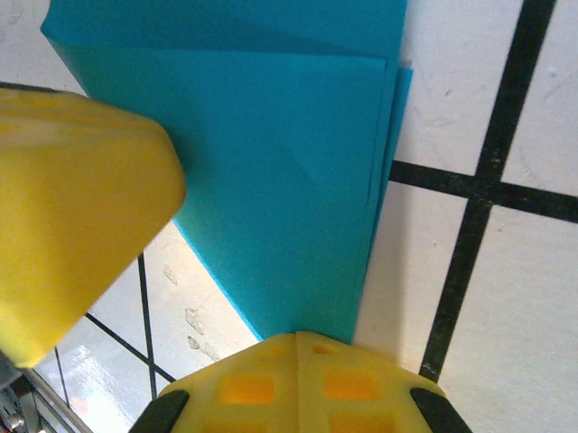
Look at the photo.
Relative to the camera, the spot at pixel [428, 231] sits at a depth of 2.6 inches.
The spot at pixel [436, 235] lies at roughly 2.6 inches from the camera.
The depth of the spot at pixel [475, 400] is 2.7 inches.
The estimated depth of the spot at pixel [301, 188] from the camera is 3.0 inches.
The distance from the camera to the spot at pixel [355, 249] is 2.9 inches.
